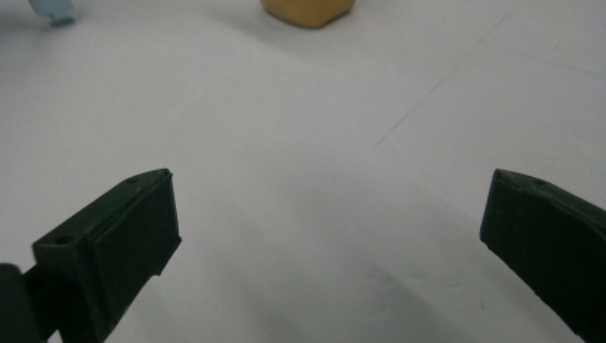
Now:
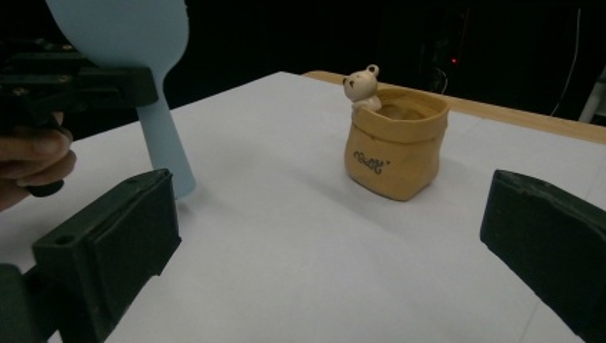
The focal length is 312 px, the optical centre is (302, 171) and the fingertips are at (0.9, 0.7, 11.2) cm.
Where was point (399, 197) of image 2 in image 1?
[311, 24]
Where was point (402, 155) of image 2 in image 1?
out of view
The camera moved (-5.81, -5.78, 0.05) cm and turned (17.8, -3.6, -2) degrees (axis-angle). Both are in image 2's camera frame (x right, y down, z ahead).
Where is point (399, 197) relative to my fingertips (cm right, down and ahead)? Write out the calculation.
In image 1: (311, 24)
Lens distortion: small
Without the rotation = (311, 24) rotated by (-17.8, 3.6, 2) degrees = (332, 131)
Disparity in x = 332 - 399 = -67 px
Pixels from centre = 332 - 302 = 30 px
Depth = (focal length × move right - pixels from centre × move ahead) / disparity = (312 × (-5.81) - 30 × 0.05) / (-67) = (-1812.72 - 1.5) / (-67) = -1814.22 / (-67) = 27.1 cm
Right of the camera = (x - centre x) × depth / focal length = (399 - 302) × 27.1 / 312 = 8.4 cm
Down from the camera = (y - centre y) × depth / focal length = (197 - 171) × 27.1 / 312 = 2.3 cm
From the fingertips = (right, down, depth) - fingertips = (8.4, 2.3, 27.1) - (0.9, 0.7, 11.2) = (7.5, 1.6, 15.9) cm
Would closing now pinch that exact spot? no
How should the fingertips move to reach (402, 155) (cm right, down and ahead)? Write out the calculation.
In image 1: out of view, so can't triangulate
Estimated depth ≈ 24.5 cm
Right of the camera = (x - centre x) × depth / focal length = (402 - 302) × 24.5 / 312 = 7.9 cm
Down from the camera = (y - centre y) × depth / focal length = (155 - 171) × 24.5 / 312 = -1.3 cm
From the fingertips = (right, down, depth) - fingertips = (7.9, -1.3, 24.5) - (0.9, 0.7, 11.2) = (7.0, -2.0, 13.3) cm
Would closing now pinch that exact spot? no
